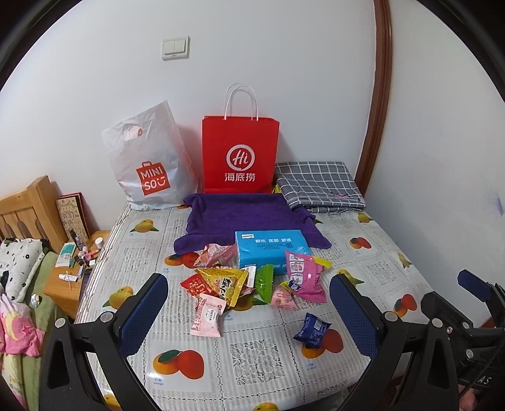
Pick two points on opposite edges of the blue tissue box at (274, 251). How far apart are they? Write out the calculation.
True size: about 15.4 cm
Opposite edges: (238, 253), (311, 251)
Size in pixels = sqrt((311 - 238)^2 + (253 - 251)^2) = 73 px
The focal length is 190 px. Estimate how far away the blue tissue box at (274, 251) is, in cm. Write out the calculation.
Distance = focal length * true size / size in pixels = 190 * 15.4 / 73 = 40.1 cm
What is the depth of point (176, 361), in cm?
23.4
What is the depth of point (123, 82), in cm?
42.5
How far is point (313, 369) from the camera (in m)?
0.236
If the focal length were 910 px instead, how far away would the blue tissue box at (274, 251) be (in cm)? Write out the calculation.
Distance = focal length * true size / size in pixels = 910 * 15.4 / 73 = 192.0 cm
